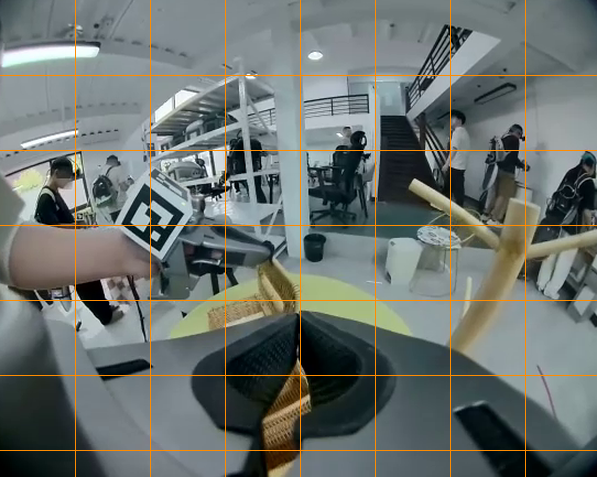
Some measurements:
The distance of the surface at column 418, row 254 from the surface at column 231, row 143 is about 6.0ft.
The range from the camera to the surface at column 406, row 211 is 8.0ft.
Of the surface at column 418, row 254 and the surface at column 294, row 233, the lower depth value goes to the surface at column 418, row 254.
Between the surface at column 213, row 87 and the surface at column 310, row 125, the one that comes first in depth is the surface at column 213, row 87.
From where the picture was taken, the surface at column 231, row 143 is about 3.9ft away.
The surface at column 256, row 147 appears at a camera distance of 4.2ft.
